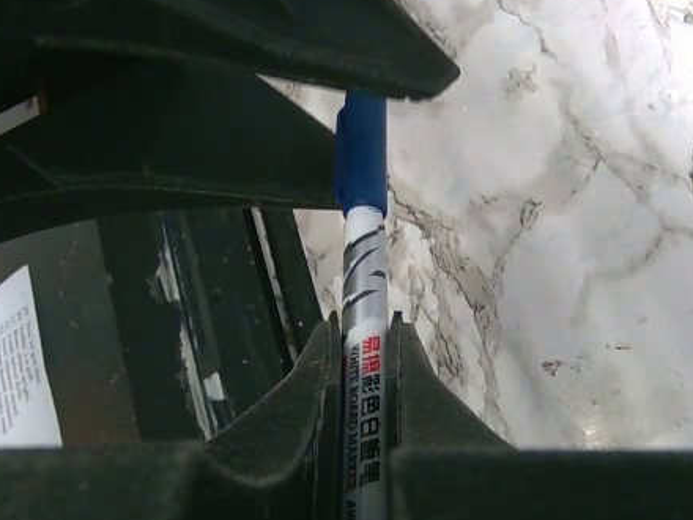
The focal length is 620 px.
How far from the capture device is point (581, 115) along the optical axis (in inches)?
10.30

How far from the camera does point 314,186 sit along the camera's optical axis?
0.172 metres

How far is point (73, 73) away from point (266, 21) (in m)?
0.066

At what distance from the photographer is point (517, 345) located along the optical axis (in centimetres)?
27.1

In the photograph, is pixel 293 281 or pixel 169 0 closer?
pixel 169 0

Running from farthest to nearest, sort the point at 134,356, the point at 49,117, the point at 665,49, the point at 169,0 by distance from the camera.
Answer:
the point at 134,356 > the point at 665,49 > the point at 49,117 > the point at 169,0

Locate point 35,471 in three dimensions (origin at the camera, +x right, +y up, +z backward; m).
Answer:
(-0.018, -0.013, -0.038)

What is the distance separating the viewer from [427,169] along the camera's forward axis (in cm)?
30.3

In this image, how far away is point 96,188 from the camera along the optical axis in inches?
6.16

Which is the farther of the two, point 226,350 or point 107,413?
point 107,413

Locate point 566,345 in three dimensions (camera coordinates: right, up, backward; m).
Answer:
(0.094, -0.037, -0.259)

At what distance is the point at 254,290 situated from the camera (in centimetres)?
36.3

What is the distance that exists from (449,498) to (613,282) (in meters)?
0.237

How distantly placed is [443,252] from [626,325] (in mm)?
90

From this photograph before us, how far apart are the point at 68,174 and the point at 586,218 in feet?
0.654

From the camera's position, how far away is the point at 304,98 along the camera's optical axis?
0.350 metres

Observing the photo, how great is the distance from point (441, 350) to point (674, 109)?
14.6 centimetres

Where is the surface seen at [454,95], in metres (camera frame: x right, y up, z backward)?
(0.053, 0.080, -0.298)

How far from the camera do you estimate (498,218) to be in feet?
0.920

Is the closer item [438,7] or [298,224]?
[438,7]

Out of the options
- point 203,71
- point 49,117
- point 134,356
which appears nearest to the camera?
point 49,117

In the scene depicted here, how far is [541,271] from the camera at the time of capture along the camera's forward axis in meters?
0.267

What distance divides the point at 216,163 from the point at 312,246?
174 millimetres
